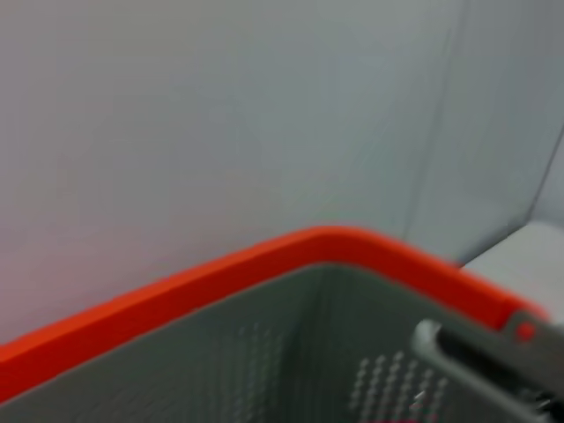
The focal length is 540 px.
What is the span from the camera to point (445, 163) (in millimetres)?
518

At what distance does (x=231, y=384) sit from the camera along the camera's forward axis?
1.091ft

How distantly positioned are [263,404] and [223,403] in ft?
0.137

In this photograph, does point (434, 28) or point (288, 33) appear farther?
point (434, 28)

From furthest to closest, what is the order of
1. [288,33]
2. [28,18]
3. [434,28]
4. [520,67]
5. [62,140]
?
[520,67] → [434,28] → [288,33] → [62,140] → [28,18]

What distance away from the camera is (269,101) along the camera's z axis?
0.311m

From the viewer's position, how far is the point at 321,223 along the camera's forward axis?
0.403 m

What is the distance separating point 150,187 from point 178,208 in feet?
0.081

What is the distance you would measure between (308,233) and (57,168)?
0.149 m

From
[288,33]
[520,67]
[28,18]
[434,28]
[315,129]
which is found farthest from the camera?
[520,67]

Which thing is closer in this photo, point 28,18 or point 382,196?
point 28,18

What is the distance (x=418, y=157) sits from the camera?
472 millimetres

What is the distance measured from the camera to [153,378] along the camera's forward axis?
0.282 metres

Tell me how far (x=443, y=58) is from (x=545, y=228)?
430mm

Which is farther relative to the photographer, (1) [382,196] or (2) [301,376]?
(1) [382,196]

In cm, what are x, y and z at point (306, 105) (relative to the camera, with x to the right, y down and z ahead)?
(1.9, -6.9, 33.5)

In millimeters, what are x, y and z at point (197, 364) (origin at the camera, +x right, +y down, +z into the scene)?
(-44, 84, 302)

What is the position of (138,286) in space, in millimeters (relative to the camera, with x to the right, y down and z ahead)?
(-76, 40, 299)

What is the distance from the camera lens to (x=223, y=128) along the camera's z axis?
0.962 ft

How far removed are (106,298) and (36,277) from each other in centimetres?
4.4

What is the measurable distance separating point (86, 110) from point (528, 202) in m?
0.696

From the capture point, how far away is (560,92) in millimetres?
674

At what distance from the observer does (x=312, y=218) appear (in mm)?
392
